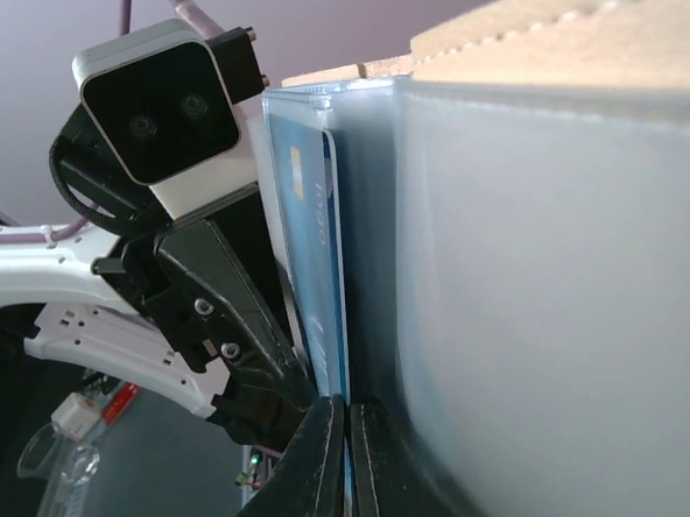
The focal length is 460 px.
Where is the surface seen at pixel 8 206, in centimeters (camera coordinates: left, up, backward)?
(49.7, 7.7, -67.0)

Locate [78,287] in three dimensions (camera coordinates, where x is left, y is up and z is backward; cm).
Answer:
(19.1, -2.0, -32.6)

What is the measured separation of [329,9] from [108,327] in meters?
0.452

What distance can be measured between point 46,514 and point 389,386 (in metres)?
0.950

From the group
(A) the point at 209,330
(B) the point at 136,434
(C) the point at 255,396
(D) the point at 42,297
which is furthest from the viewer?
(B) the point at 136,434

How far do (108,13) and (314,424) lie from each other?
2.042 feet

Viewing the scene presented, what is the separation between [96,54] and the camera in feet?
0.469

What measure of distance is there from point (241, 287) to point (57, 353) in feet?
1.291

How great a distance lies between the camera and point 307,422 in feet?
0.255

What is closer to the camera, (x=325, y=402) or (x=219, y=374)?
(x=325, y=402)

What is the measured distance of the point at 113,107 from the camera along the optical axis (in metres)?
0.145

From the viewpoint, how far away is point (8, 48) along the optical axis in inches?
21.51

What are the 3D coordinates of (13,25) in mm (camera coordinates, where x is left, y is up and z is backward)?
(389, 274, -532)

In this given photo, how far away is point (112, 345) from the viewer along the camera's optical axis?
454 mm

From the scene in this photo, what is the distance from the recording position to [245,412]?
1.611 feet

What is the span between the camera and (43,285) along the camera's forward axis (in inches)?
13.43

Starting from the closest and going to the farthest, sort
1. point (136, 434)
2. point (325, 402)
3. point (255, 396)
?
point (325, 402)
point (255, 396)
point (136, 434)

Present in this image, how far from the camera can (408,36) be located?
0.601m

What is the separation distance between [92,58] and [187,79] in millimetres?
28

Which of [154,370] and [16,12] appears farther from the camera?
[16,12]

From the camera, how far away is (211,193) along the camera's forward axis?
0.178 meters

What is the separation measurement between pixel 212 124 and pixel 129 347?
369 millimetres

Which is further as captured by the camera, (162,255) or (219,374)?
(219,374)
